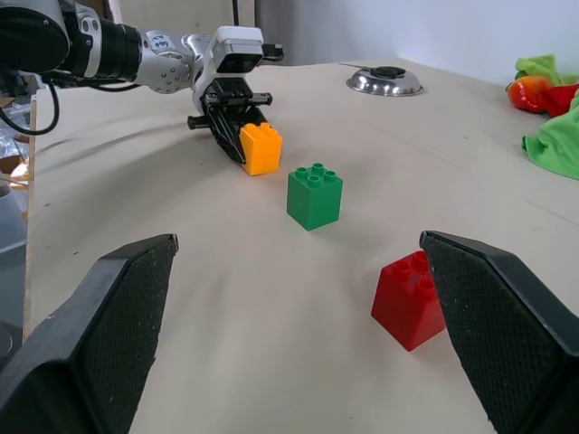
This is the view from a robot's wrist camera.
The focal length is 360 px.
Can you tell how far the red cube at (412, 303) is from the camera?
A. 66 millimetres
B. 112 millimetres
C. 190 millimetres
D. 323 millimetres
C
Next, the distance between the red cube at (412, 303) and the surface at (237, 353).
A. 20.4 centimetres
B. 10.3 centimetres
B
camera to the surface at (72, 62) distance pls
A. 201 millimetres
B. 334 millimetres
B
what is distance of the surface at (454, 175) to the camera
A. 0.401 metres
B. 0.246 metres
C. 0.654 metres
A
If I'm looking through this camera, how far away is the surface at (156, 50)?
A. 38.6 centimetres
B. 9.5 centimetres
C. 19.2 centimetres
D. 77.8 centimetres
A
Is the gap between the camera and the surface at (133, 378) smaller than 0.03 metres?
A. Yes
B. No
B
